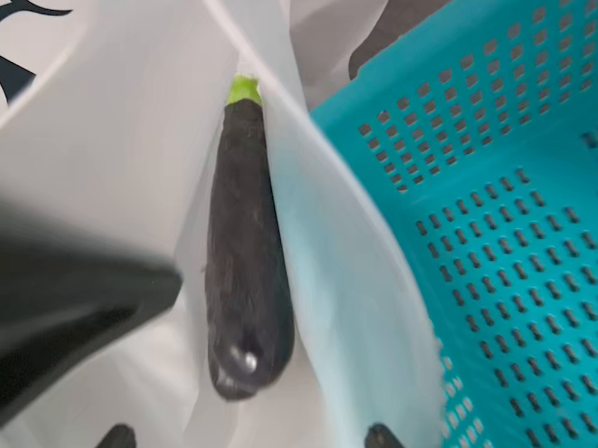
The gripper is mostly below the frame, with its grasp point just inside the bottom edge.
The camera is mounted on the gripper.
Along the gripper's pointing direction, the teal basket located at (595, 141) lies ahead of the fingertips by 16 centimetres.
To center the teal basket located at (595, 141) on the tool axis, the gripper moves 19 centimetres right and 2 centimetres up.
